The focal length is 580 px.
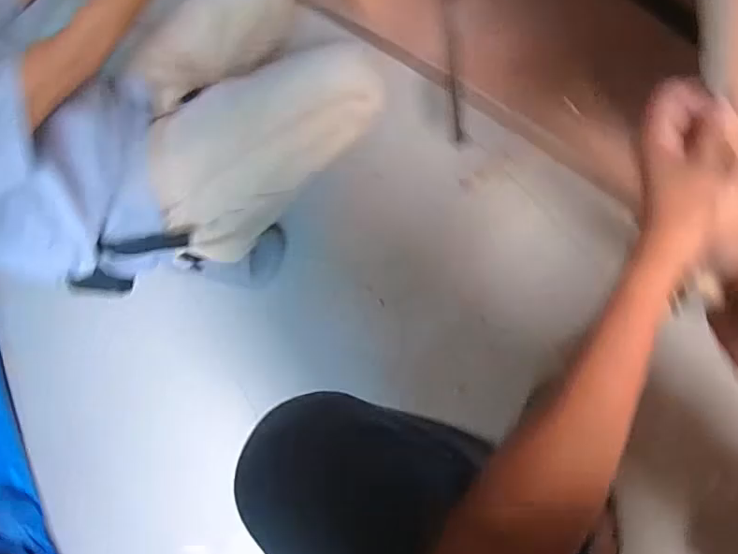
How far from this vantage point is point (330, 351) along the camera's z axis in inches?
36.94

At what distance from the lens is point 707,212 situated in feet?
1.194

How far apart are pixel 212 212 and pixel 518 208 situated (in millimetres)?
450

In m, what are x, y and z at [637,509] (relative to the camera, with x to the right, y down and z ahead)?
(0.346, 0.309, 0.657)

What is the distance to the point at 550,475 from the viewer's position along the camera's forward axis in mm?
356

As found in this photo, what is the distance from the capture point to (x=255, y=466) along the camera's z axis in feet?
1.302

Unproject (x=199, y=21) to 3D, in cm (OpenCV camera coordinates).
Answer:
(-29.7, -41.5, 85.9)

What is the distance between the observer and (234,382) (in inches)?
42.84

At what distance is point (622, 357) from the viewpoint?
0.372 metres

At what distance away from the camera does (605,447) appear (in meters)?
0.365

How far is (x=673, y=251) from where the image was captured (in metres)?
0.365

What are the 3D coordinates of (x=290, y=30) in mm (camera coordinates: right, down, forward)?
(-169, -468, 1030)

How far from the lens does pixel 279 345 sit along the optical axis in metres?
1.004
